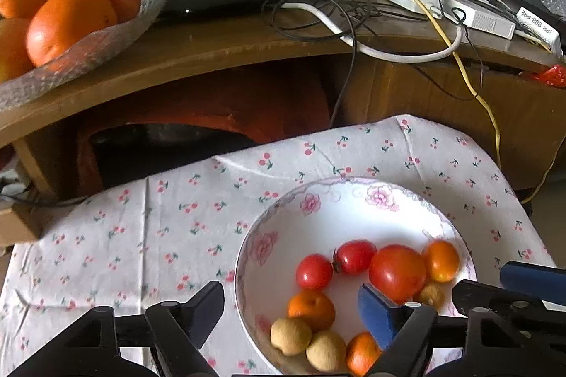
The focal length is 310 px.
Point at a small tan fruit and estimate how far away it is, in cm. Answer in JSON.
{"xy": [290, 333], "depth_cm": 18.3}
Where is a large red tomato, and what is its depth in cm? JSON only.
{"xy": [398, 275], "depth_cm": 20.2}
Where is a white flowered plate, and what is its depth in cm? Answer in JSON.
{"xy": [325, 213], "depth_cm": 26.9}
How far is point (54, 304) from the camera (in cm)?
22.2
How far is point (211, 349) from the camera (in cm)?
21.4
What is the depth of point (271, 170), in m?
0.32
